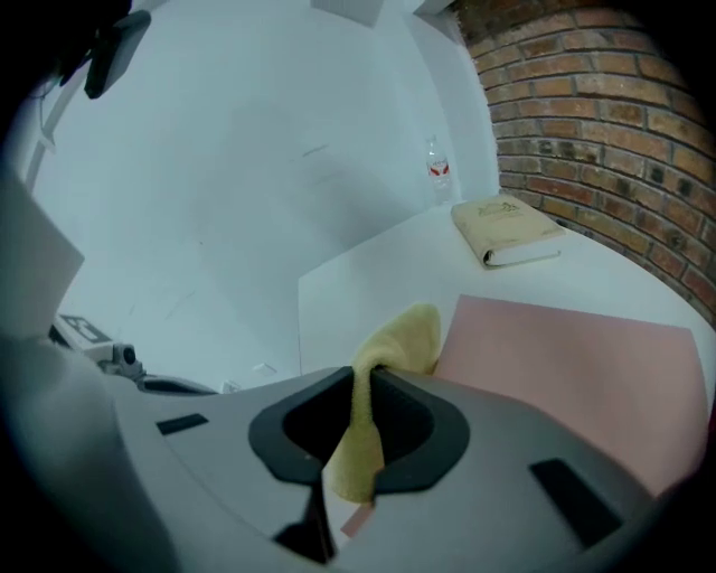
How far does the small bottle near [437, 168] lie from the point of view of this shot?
411 mm.
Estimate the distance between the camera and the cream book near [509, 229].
232 mm.
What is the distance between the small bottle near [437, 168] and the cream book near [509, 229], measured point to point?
302 mm.
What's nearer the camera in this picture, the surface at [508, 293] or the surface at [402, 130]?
The surface at [508, 293].
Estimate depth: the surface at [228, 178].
394 mm.
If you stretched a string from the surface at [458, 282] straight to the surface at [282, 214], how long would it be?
530 mm.
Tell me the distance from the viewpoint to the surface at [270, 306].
645 mm.
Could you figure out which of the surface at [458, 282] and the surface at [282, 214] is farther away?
The surface at [282, 214].
